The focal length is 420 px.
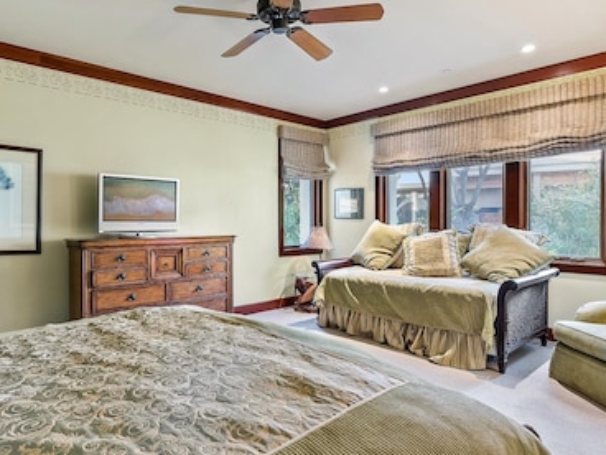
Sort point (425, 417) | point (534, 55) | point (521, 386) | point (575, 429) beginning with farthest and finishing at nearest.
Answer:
point (534, 55), point (521, 386), point (575, 429), point (425, 417)

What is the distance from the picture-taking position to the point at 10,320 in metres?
3.47

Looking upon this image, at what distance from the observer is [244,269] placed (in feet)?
17.3

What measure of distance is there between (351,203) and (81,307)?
146 inches

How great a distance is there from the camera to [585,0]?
297 cm

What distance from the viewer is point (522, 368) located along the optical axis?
3437 mm

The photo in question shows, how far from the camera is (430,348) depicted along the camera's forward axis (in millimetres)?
3703

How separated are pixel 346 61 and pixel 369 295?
2.21 meters

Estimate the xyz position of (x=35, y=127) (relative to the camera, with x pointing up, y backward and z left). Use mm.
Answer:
(871, -3649, 2368)

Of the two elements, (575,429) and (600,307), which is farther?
(600,307)

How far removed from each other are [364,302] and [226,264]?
1496mm

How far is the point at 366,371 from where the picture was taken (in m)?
1.32

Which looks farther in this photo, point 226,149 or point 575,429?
point 226,149

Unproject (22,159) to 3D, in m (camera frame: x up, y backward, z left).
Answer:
(0.58, -3.56, 2.43)

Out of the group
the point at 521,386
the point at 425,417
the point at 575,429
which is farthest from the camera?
the point at 521,386

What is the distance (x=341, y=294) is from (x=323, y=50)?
2419 mm

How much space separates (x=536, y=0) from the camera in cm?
295

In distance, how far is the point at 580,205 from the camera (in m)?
4.21

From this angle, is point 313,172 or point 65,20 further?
point 313,172

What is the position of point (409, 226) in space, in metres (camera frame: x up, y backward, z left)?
(0.00, -4.89, -1.20)

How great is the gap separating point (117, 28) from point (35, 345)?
260cm

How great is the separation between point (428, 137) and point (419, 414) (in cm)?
447

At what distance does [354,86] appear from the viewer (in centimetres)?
470
